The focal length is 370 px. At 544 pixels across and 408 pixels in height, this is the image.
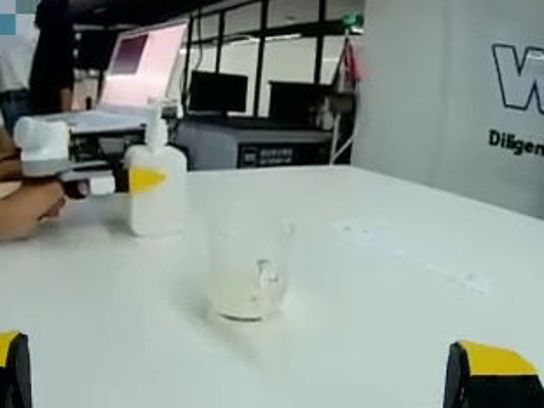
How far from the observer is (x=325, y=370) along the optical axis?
26.9 centimetres

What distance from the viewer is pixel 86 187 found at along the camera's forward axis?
410 mm

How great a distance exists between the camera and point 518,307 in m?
0.363

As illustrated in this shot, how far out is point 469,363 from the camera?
0.088 metres

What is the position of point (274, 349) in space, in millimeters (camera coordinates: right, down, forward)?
(5, 122, 292)

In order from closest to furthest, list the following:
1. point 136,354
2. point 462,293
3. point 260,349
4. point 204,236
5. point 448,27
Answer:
point 136,354 → point 260,349 → point 462,293 → point 204,236 → point 448,27

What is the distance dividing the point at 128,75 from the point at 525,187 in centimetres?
240.9

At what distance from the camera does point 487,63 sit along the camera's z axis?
2.078 meters

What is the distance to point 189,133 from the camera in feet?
9.088

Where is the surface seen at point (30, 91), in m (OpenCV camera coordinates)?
(-1.008, -0.463, 1.246)

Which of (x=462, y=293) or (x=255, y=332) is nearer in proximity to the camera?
(x=255, y=332)

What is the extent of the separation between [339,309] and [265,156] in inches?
88.72

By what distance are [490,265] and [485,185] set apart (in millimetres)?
2109

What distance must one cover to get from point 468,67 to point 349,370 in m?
2.556

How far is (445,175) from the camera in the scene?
8.022 ft

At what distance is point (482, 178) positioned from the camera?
2.259m

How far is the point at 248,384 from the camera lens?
24.6cm

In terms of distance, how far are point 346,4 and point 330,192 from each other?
277.1 cm

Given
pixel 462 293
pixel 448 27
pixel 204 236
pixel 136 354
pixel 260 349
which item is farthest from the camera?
pixel 448 27

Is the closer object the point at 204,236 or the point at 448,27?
the point at 204,236

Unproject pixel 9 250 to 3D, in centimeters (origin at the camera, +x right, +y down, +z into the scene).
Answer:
(-32.2, 6.5, 37.0)

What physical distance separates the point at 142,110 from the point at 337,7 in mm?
2876

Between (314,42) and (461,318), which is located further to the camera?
(314,42)
